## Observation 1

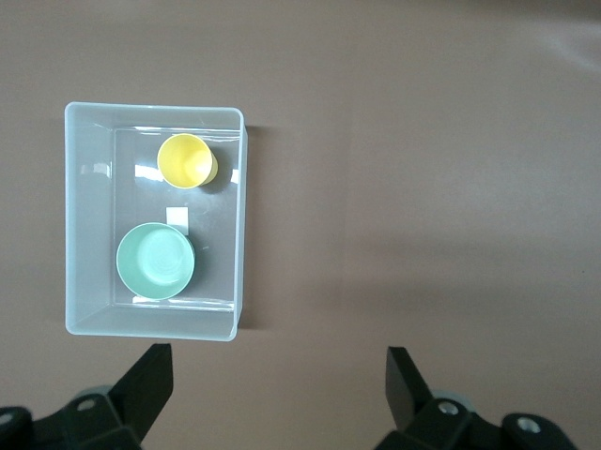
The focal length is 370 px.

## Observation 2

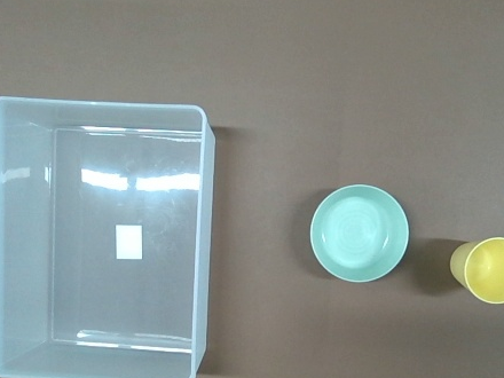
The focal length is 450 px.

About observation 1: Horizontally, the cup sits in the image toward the left.
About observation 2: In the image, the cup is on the right.
